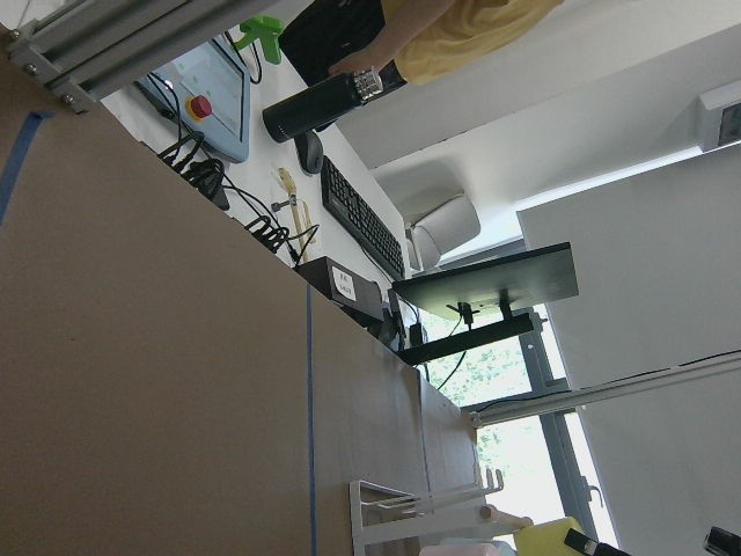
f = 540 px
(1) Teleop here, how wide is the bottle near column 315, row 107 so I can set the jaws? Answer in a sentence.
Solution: It measures about 0.072 m.
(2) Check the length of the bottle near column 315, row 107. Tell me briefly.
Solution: 0.229 m.
